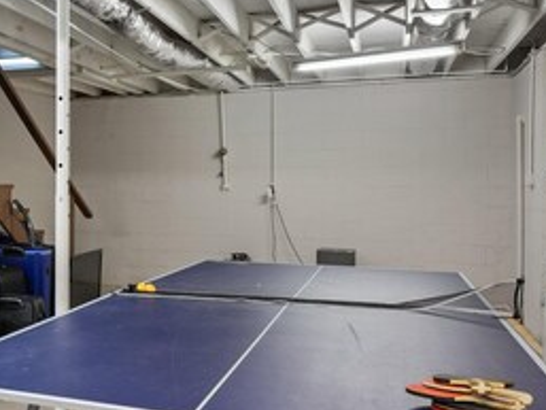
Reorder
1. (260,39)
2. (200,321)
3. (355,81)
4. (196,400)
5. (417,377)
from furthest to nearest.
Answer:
1. (355,81)
2. (260,39)
3. (200,321)
4. (417,377)
5. (196,400)

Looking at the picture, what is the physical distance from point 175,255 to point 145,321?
15.4 ft

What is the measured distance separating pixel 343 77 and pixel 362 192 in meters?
1.16

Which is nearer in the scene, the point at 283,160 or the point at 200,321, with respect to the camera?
the point at 200,321

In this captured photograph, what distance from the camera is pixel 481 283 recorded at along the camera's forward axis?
6506 millimetres

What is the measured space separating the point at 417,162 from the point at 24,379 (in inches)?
214

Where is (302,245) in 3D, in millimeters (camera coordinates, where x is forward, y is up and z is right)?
(6709, -414, 254)

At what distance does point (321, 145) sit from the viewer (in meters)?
6.67

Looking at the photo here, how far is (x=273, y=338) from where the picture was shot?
6.97ft

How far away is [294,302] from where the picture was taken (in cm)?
276

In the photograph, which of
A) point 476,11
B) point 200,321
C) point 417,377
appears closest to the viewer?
point 417,377

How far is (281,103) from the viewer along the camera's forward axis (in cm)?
670

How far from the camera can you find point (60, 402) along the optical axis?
55.6 inches

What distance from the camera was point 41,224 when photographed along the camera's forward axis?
20.5ft

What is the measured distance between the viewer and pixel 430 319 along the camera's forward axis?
253 cm

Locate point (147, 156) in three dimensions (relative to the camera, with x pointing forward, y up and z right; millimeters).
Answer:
(6935, 553, -1432)

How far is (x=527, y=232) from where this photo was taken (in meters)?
6.02

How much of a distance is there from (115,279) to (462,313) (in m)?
4.98

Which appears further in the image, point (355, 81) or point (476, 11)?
point (355, 81)

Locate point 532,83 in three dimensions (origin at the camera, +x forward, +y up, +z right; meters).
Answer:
(5.60, 0.98, 2.00)

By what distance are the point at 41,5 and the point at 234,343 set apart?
8.26 ft

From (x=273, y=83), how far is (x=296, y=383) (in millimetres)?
5263

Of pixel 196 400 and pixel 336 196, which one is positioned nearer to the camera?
pixel 196 400
